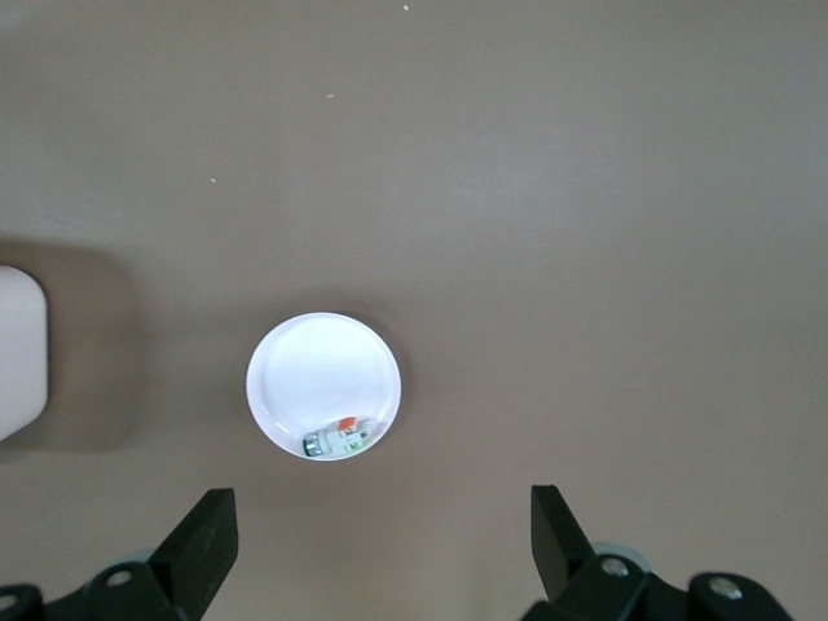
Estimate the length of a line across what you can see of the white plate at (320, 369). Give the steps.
Physical size ≈ 18.3 cm
Opposite edges: (246, 386), (400, 386)
Size in the image = 400 - 246 = 154 px
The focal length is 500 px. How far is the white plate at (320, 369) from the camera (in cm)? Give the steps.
Depth = focal length * physical size / size in the image = 500 * 18.3 / 154 = 59.4 cm
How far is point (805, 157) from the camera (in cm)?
58.7
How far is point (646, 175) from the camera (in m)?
0.587
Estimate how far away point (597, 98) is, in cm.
57.3
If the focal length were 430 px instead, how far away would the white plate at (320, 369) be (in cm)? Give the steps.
Depth = focal length * physical size / size in the image = 430 * 18.3 / 154 = 51.1 cm
